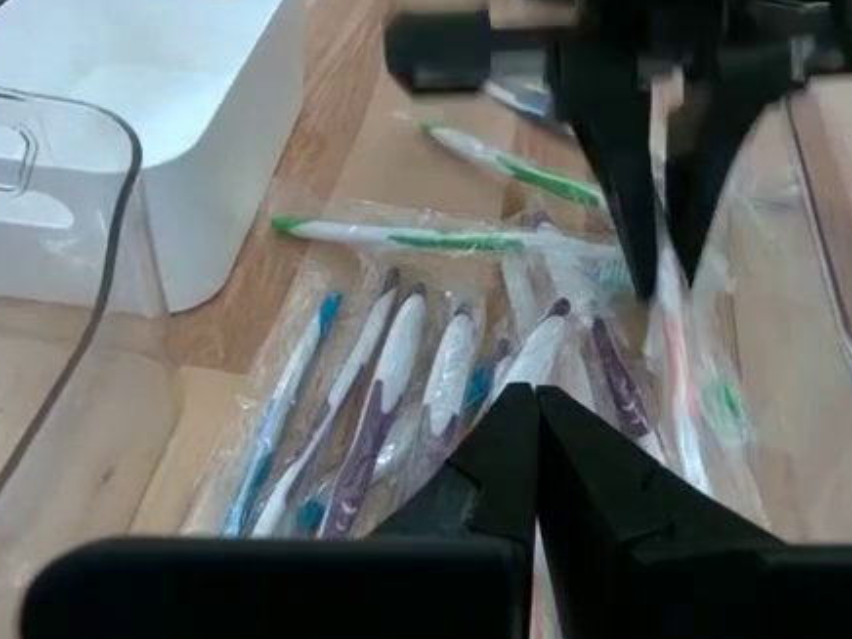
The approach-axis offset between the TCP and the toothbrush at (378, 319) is 15 cm.
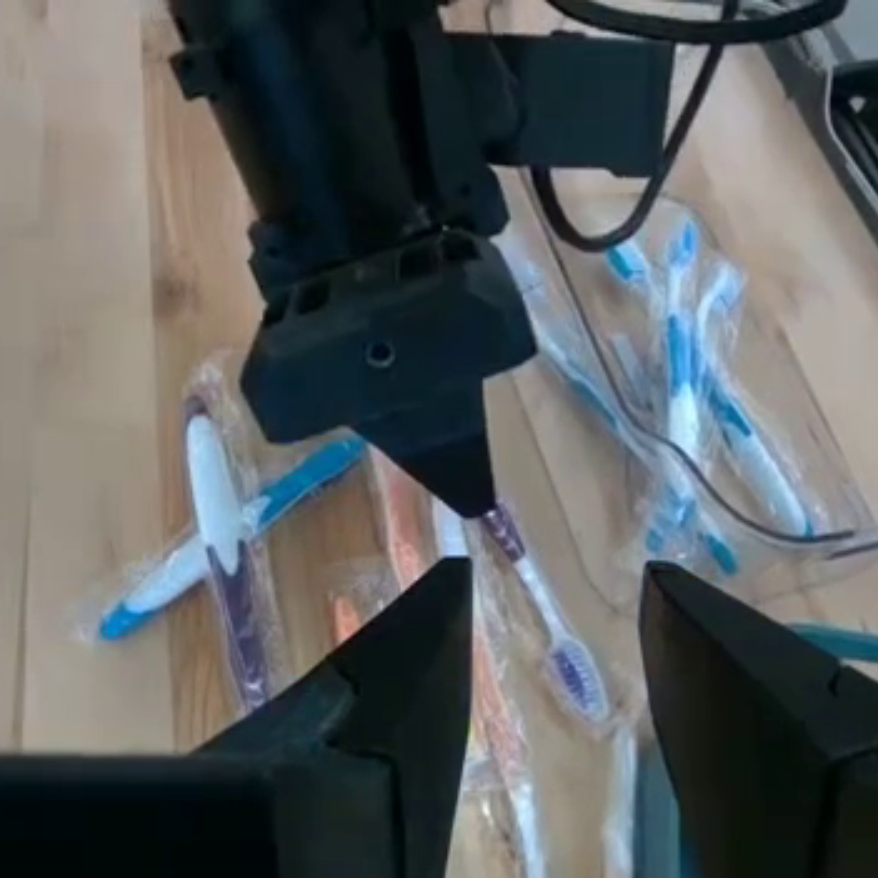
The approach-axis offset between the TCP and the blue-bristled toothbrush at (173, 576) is 15 cm.
